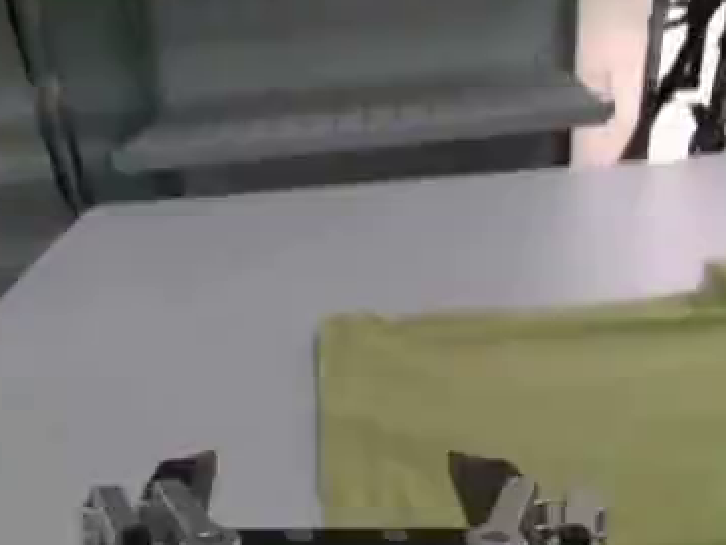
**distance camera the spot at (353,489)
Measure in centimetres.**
34.5 centimetres

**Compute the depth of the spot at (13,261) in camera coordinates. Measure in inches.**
65.2 inches

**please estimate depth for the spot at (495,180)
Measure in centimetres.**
73.4 centimetres

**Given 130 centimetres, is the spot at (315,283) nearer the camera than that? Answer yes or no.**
Yes

